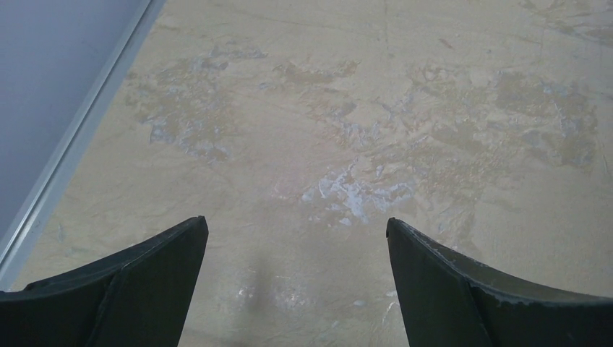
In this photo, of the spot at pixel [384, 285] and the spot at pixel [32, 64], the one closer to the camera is the spot at pixel [384, 285].
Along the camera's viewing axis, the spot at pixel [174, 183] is 9.1 in out.
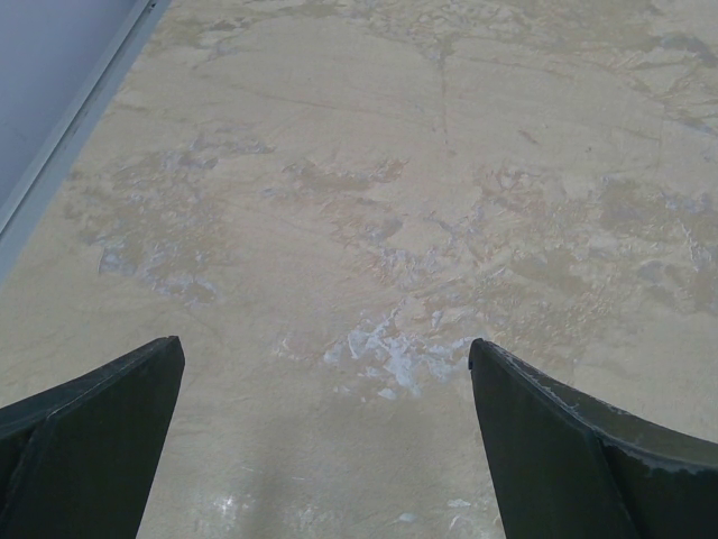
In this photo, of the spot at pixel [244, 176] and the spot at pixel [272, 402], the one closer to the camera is the spot at pixel [272, 402].
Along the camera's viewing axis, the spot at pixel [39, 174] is 12.4 in out.
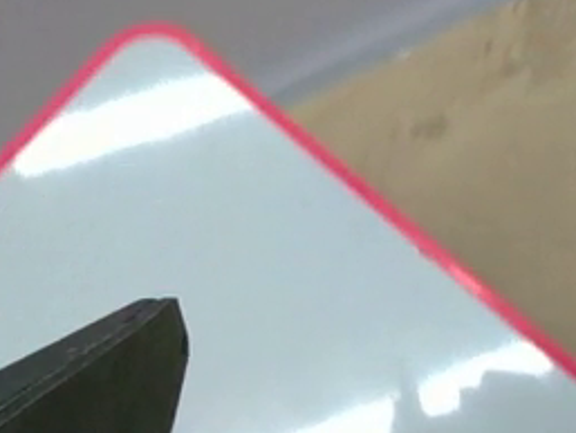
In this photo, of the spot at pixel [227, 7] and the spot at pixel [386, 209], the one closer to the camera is the spot at pixel [386, 209].
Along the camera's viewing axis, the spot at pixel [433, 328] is 14.6 in out.
